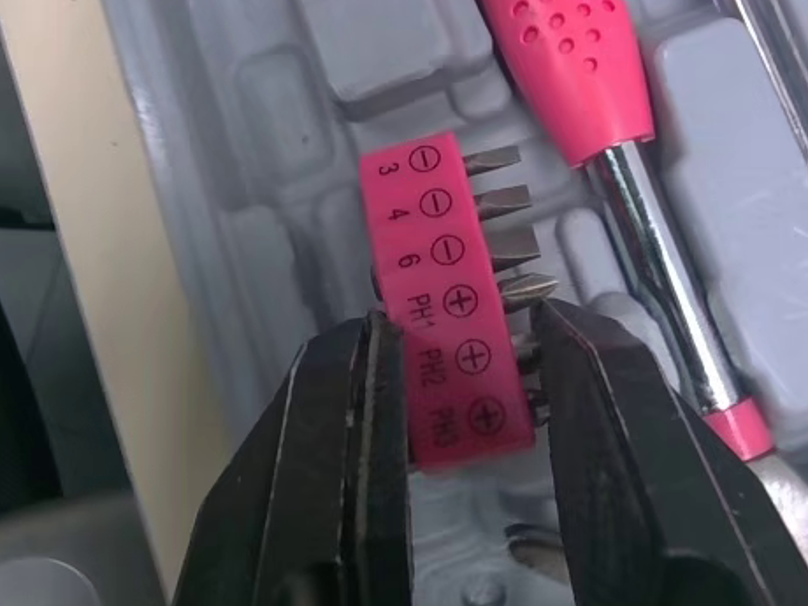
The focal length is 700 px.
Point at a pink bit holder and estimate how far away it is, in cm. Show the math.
Position in the image: (424, 208)
Edges: (406, 143), (476, 457)
Size in pixels = √((476 - 406)² + (457 - 143)²) = 322 px
Actual size ≈ 4.8 cm
Distance from the camera = focal length · actual size / size in pixels = 700 · 4.8 / 322 = 10.4 cm
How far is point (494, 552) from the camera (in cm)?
11.5
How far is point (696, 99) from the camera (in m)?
0.114
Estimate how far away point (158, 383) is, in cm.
13.1
